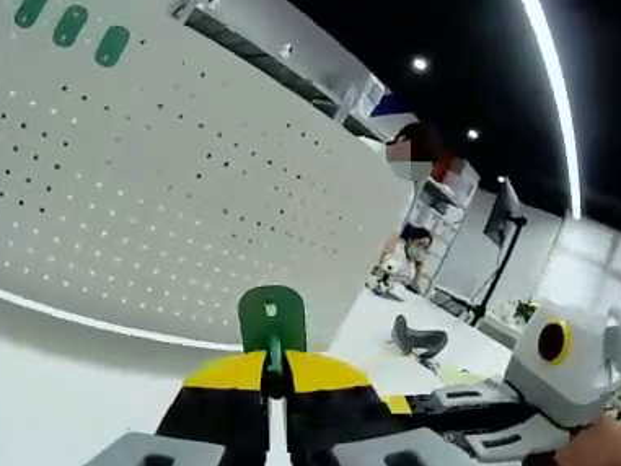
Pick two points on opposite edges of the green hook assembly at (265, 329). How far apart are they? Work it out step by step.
Real span ≈ 2.5 cm
Edge pixels: (240, 331), (306, 327)
Span in the image = √((306 − 240)² + (331 − 327)²) = 66 px
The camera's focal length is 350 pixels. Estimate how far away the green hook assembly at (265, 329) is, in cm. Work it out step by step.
Depth = focal length × real span / span in the image = 350 × 2.5 / 66 = 13.3 cm
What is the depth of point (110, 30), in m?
0.296
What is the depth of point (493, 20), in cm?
215.8
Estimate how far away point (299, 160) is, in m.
0.451
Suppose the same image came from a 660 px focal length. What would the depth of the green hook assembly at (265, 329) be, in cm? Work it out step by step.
Depth = focal length × real span / span in the image = 660 × 2.5 / 66 = 25.0 cm
